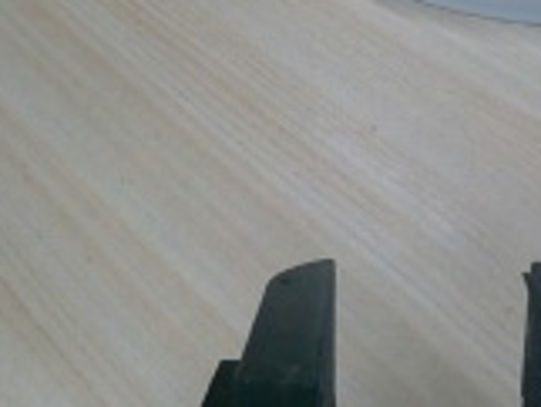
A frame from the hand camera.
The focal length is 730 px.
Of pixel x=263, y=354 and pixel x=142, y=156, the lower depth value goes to pixel x=263, y=354.
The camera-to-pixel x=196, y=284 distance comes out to 16.0 centimeters.
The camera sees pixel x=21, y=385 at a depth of 15.7 centimeters.
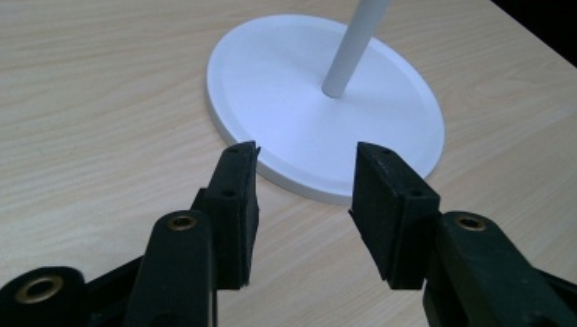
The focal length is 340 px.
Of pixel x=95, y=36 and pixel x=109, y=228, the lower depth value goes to pixel x=109, y=228.
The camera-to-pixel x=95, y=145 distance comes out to 22.0 centimeters.
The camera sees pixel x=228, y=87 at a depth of 26.4 centimeters.
